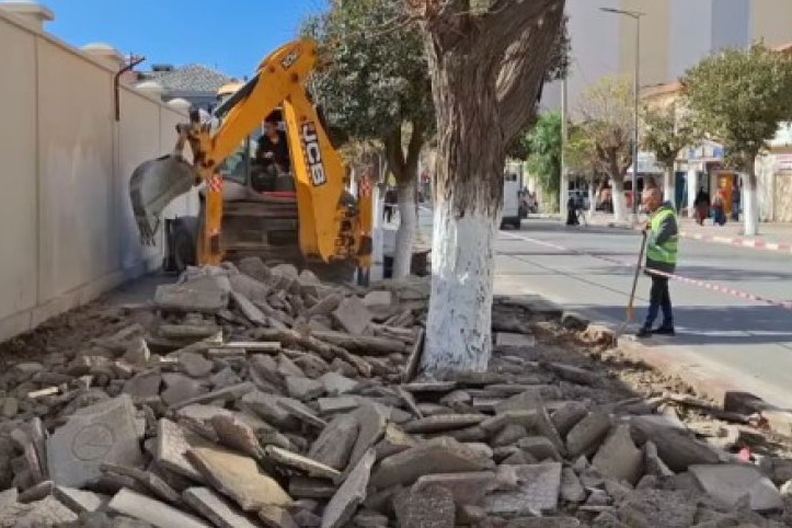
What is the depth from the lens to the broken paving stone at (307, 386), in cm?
643.8
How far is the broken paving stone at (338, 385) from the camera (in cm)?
664.5
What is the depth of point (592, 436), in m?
5.426
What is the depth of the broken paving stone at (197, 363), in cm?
678.5
